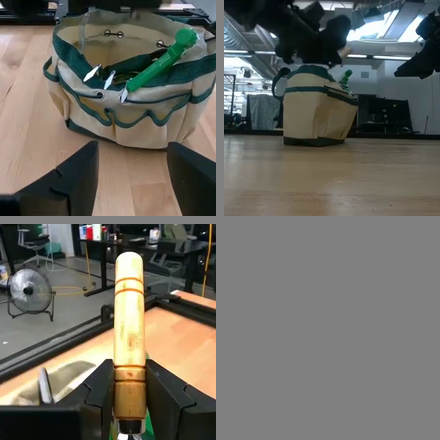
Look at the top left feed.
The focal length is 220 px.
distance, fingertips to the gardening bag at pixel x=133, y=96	4in
